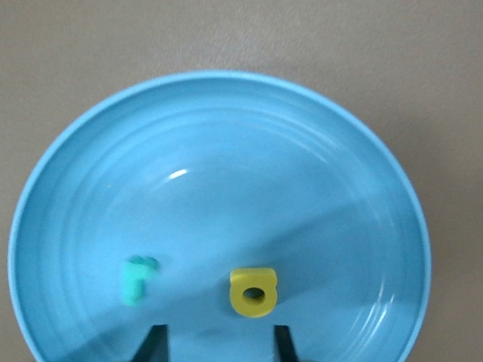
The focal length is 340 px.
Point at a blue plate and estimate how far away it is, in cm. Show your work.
Pixel: (221, 175)
Edges: (9, 246), (429, 246)
Size in the image = 429 - 9 = 420 px
Physical size ≈ 19.1 cm
Depth = focal length × physical size / size in the image = 340 × 19.1 / 420 = 15.5 cm
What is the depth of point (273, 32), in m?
0.157
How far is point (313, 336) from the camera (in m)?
0.188
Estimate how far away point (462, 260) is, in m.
0.184
